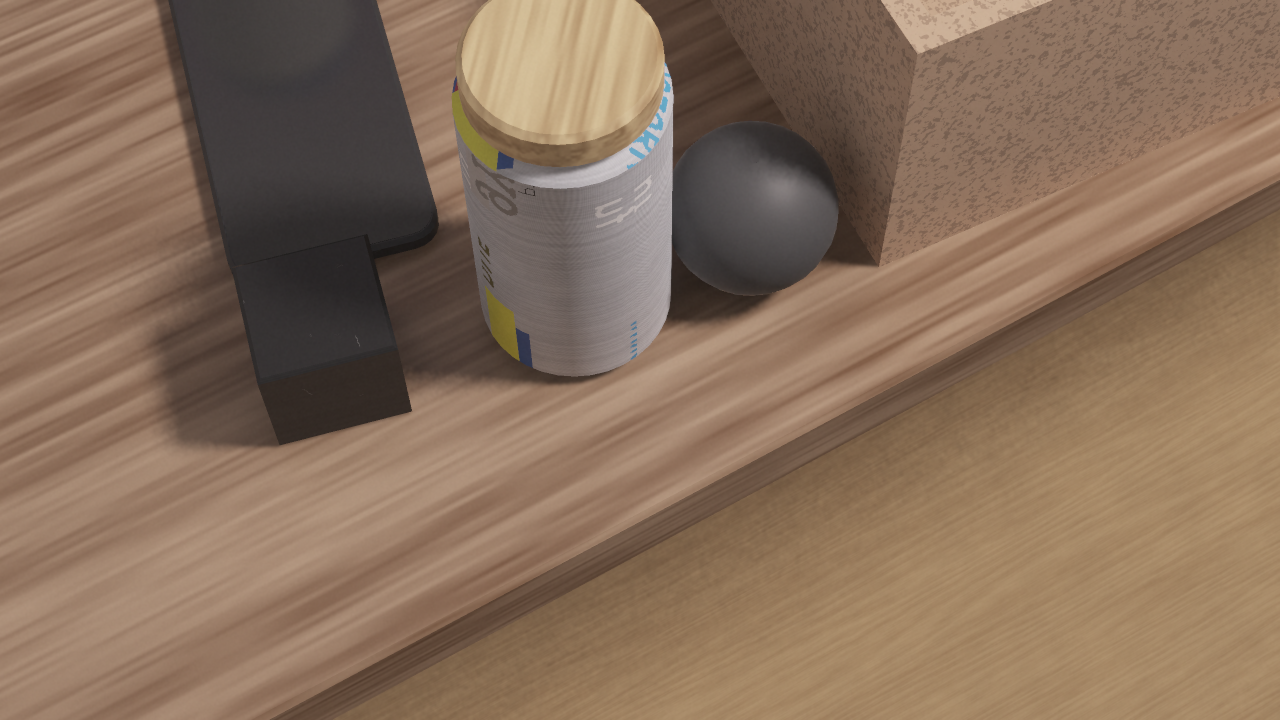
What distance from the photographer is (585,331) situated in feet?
2.144

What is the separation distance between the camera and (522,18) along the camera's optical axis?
585mm

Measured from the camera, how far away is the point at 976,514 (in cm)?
166.5

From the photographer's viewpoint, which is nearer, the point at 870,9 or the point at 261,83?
the point at 870,9

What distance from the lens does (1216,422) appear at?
5.589ft

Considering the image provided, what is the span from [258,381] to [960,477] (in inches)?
43.95

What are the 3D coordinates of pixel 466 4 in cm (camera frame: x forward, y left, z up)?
(76.2, 6.5, 13.3)

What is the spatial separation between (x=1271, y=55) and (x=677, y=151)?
0.209 metres

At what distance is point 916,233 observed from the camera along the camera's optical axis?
2.288ft

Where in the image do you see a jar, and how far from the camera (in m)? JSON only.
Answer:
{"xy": [567, 178], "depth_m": 0.580}

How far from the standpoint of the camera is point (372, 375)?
65.1 cm

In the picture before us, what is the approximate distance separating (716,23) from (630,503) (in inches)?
7.78

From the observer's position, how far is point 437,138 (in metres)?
0.733

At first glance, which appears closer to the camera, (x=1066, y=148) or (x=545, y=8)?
(x=545, y=8)

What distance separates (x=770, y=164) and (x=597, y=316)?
2.94 inches

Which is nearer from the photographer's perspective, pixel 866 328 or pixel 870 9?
pixel 870 9

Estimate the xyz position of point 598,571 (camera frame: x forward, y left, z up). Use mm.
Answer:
(678, 14, -70)

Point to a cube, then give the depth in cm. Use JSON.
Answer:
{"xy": [321, 339], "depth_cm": 64.2}

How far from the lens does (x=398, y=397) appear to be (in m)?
0.668
